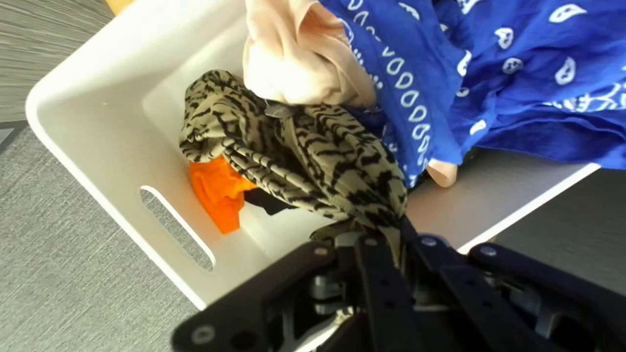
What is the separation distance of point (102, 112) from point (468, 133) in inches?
11.77

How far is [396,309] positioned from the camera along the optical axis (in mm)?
87

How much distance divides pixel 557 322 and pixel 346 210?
0.081 meters

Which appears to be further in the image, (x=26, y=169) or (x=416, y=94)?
(x=26, y=169)

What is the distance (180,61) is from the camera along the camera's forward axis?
0.366 metres

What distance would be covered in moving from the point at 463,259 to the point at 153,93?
352 mm

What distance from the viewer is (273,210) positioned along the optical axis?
388mm

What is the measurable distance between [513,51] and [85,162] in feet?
0.996

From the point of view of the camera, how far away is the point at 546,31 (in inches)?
8.89

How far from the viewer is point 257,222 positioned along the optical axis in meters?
0.420

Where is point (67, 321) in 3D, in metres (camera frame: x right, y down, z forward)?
(-0.827, 0.479, 1.202)

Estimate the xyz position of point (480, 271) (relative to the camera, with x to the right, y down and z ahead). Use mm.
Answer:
(53, 30, 114)

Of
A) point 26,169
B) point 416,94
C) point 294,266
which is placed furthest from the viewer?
point 26,169

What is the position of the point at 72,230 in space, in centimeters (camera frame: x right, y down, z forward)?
(-76.5, 16.3, 113.5)

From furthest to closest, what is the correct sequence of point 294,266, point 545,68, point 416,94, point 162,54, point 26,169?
1. point 26,169
2. point 162,54
3. point 545,68
4. point 416,94
5. point 294,266

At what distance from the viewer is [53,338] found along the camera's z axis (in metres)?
1.212

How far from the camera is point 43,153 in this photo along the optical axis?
1077mm

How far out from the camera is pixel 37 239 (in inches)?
44.67

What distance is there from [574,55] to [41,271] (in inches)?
57.03

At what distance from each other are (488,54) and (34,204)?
4.331 feet

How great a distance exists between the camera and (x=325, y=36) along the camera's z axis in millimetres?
206

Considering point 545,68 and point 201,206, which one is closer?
point 545,68

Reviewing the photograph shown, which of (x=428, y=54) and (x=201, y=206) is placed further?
(x=201, y=206)
